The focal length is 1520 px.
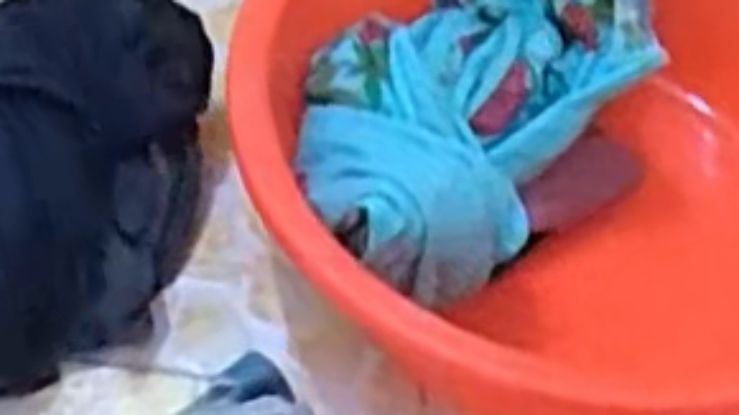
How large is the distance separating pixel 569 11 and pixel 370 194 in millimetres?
204

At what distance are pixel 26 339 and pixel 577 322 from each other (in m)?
0.31

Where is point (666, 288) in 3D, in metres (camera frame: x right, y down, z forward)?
(0.169, 0.046, 0.873)

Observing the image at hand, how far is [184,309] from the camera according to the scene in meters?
0.86

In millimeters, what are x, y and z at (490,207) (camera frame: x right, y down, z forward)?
(62, 0, 778)

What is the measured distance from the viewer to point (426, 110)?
2.702 ft

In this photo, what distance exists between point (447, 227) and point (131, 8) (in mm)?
241

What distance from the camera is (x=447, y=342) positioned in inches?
28.71

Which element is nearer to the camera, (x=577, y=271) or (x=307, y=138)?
(x=307, y=138)

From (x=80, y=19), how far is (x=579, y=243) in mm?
327

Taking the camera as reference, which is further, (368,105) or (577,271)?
(577,271)

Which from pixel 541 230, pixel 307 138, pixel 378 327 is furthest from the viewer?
pixel 541 230

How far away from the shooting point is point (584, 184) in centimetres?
91.6

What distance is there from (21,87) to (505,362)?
308mm

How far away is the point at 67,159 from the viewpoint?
0.83m

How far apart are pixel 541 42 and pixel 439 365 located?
0.740ft

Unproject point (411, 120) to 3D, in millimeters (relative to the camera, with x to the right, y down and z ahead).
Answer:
(22, -46, 801)

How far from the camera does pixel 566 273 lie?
908mm

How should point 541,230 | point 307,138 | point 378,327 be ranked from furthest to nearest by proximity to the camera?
1. point 541,230
2. point 307,138
3. point 378,327

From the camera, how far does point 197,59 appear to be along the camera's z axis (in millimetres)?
885

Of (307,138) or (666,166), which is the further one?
(666,166)

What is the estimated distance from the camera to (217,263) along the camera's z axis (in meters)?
0.89

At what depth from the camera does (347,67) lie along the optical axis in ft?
2.75
